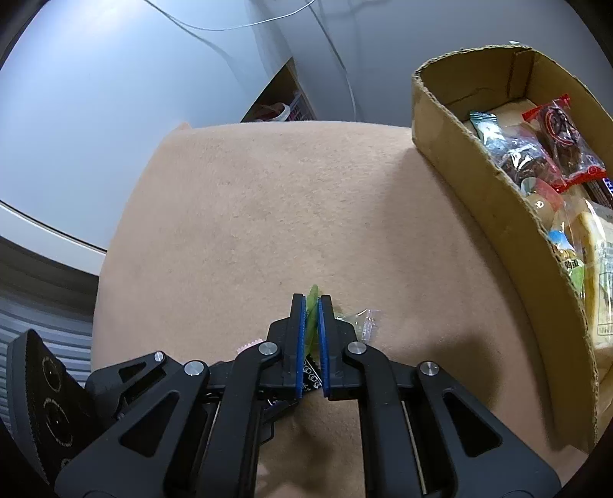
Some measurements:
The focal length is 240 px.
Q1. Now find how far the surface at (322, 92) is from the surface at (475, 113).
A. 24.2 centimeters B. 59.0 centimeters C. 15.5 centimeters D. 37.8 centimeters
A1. B

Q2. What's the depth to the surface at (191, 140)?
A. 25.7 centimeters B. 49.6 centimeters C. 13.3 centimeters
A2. A

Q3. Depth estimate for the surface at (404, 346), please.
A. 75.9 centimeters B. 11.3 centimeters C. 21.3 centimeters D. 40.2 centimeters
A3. B

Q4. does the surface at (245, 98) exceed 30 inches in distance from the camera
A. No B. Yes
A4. A

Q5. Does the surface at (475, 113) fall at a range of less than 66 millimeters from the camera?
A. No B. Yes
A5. A

